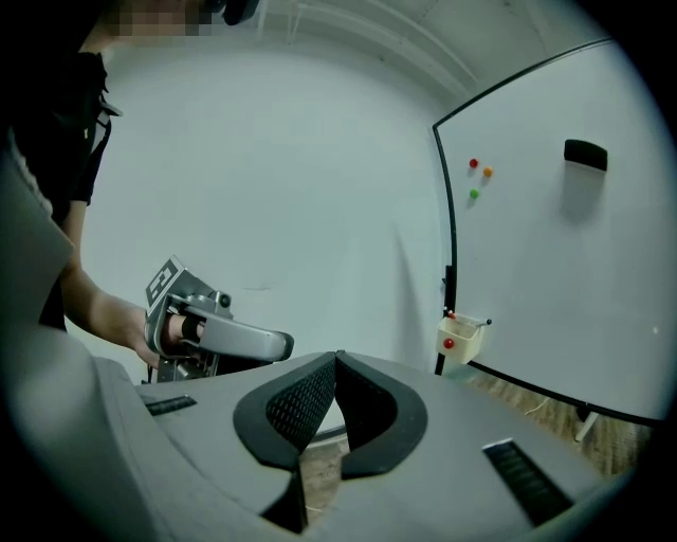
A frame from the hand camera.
(1) Find a small cream holder box. Give the pixel, then the depth in cm.
Solution: <460, 340>, 35.8 centimeters
(2) What margin of depth does the surface at <435, 282> have over the surface at <243, 239>? [cm] Tell me briefly.
Solution: 44.3 centimeters behind.
